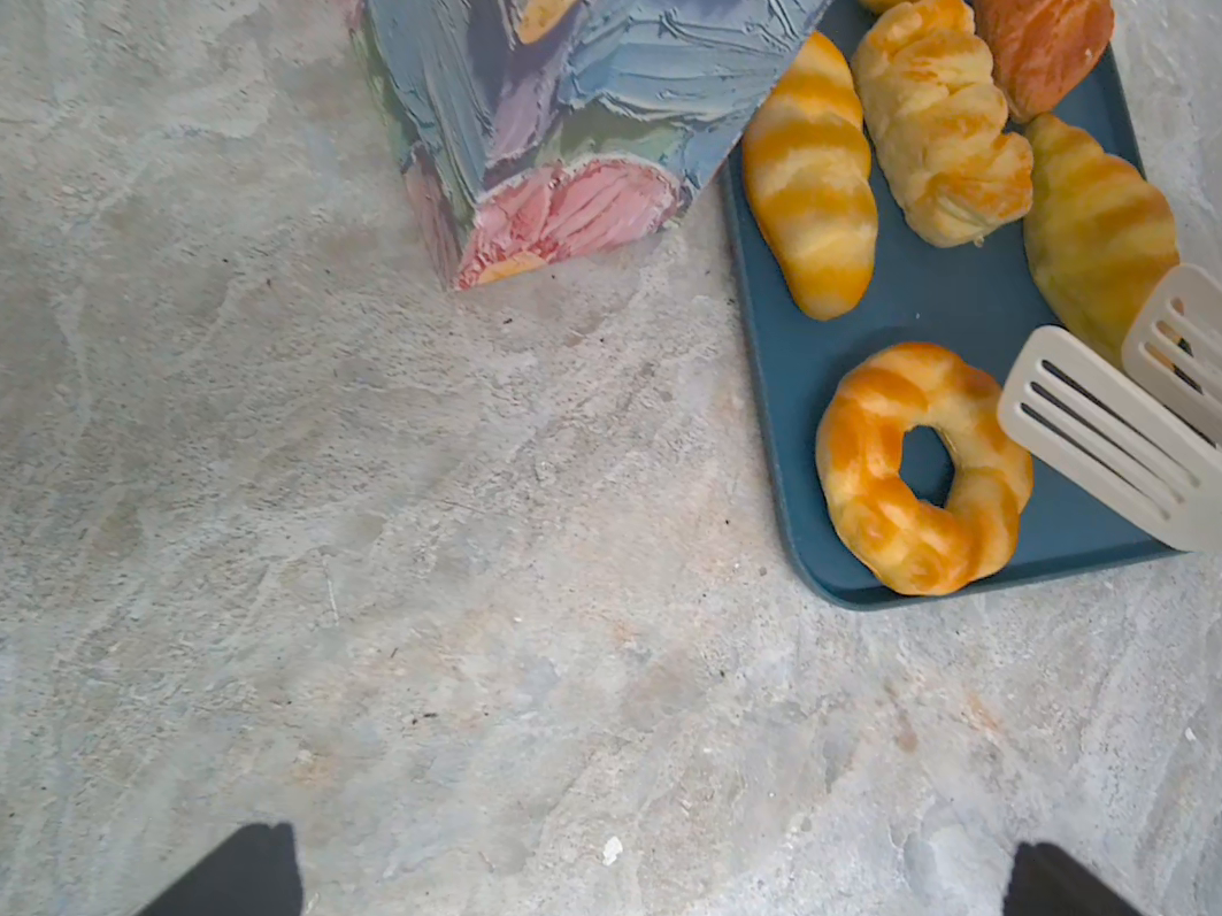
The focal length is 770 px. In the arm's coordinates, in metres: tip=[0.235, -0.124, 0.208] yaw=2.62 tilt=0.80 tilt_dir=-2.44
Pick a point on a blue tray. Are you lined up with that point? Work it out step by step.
Blue tray: pixel (957, 298)
Where the gripper would land if lowered straight down: (454, 728)
Error right in the picture ≈ 0.236 m
Error up in the picture ≈ 0.187 m
Picture right, in the arm's axes = (cos(yaw), sin(yaw)) = (cos(2.62), sin(2.62)) = (-0.867, 0.498)
Picture up, in the arm's axes = (-sin(yaw), cos(yaw)) = (-0.498, -0.867)
Move = error right × picture right + error up × picture up = 0.236 × (-0.867, 0.498) + 0.187 × (-0.498, -0.867) = (-0.298, -0.045) m
Target = tip + move = (0.235, -0.124) + (-0.298, -0.045) = (-0.063, -0.169) m
Distance to move = √((-0.298)² + (-0.045)²) = 0.301 m
Lined up (within 0.02 m)? 0.301 ≥ 0.02, so no
